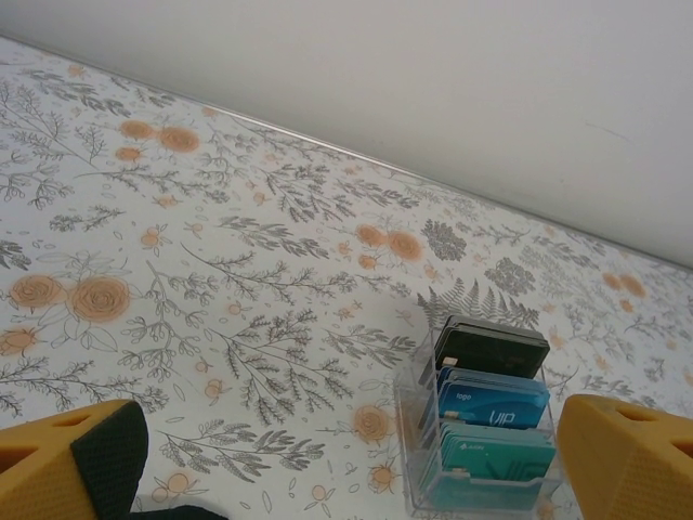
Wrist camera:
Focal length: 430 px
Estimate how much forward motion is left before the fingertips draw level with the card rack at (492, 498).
13.4 centimetres.
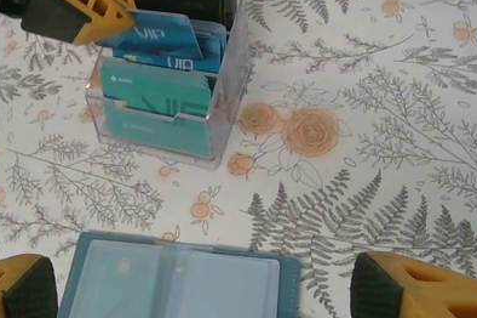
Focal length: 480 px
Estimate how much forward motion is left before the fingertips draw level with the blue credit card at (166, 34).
25.2 centimetres.
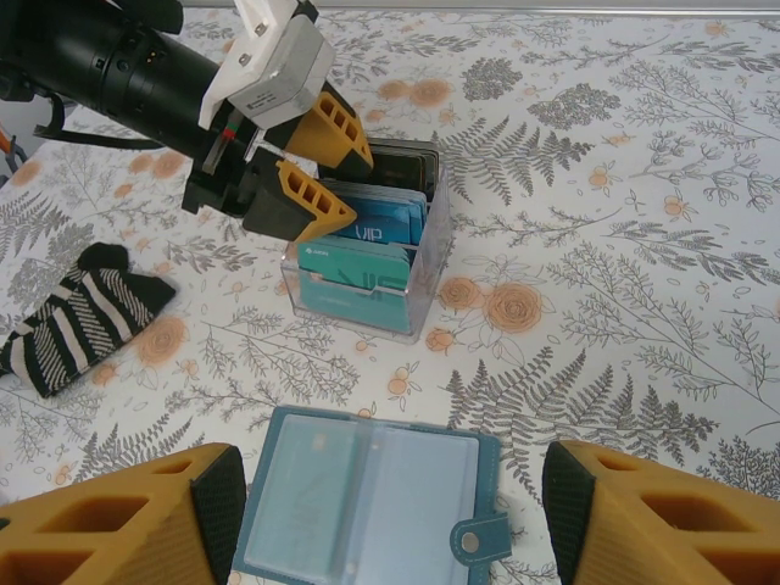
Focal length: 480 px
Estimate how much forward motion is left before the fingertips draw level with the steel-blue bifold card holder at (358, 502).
13.8 centimetres.
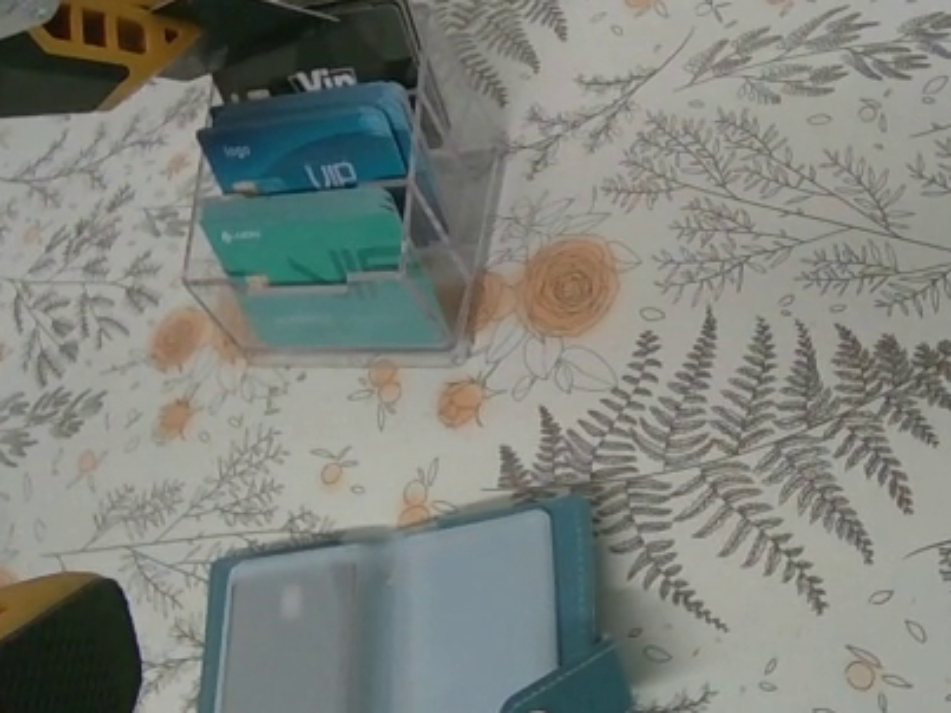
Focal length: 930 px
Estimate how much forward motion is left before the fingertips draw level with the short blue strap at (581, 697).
10.3 centimetres.
